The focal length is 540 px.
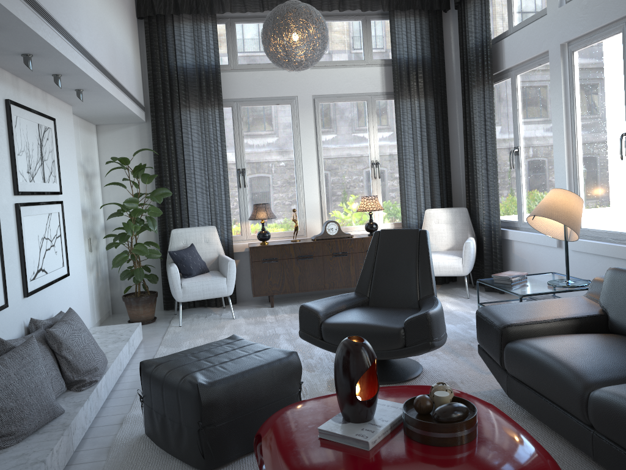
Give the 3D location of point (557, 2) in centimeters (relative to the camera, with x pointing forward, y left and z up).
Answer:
(411, -185, 160)

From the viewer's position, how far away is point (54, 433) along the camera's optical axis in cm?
234

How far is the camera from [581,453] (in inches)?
84.6

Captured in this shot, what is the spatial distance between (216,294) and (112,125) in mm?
2025

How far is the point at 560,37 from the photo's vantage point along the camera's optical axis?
4.10m

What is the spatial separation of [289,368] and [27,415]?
44.7 inches

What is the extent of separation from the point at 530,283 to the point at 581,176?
1072mm

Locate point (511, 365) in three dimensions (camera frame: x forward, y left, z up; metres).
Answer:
(2.53, -0.93, -0.71)

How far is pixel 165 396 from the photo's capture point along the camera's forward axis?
7.74ft

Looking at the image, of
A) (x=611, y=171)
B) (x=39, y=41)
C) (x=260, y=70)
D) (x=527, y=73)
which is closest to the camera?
(x=39, y=41)

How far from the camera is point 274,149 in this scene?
5.64 metres

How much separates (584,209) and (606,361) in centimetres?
218

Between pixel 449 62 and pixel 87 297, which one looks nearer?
pixel 87 297

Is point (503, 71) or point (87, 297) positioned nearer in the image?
point (87, 297)

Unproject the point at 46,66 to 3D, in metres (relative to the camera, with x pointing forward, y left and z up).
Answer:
(2.95, 1.45, 0.80)

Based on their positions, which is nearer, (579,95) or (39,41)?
(39,41)

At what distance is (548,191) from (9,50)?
13.0 ft

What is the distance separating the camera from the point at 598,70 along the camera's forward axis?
381 centimetres

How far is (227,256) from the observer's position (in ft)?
18.0

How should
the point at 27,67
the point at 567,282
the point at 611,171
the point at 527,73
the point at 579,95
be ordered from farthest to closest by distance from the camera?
the point at 527,73
the point at 579,95
the point at 611,171
the point at 567,282
the point at 27,67

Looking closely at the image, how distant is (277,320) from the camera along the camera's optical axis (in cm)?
469

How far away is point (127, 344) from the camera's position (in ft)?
12.3

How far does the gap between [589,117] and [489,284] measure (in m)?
1.48
